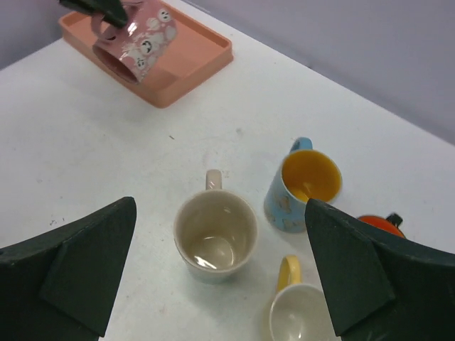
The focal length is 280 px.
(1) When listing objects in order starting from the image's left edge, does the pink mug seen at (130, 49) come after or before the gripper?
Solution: before
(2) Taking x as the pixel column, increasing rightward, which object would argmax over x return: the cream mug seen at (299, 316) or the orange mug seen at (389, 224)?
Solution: the orange mug
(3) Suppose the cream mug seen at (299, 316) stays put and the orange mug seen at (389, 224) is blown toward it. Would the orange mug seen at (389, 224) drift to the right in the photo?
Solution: no
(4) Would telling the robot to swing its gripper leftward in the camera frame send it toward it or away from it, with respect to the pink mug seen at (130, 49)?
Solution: toward it
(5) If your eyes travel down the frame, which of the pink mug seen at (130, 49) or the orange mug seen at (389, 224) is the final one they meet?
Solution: the orange mug
